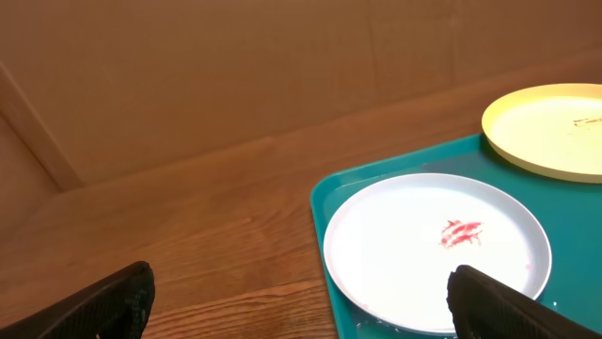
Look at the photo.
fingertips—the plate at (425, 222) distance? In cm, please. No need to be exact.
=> 25 centimetres
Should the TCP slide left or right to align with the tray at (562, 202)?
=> right
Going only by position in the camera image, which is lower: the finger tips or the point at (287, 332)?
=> the point at (287, 332)
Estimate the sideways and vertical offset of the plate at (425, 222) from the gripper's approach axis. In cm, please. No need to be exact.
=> right 13 centimetres; down 11 centimetres
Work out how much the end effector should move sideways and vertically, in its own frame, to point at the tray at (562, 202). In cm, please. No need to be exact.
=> right 25 centimetres; down 8 centimetres
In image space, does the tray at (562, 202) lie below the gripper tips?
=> no
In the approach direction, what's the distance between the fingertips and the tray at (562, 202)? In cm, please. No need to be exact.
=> 18 centimetres
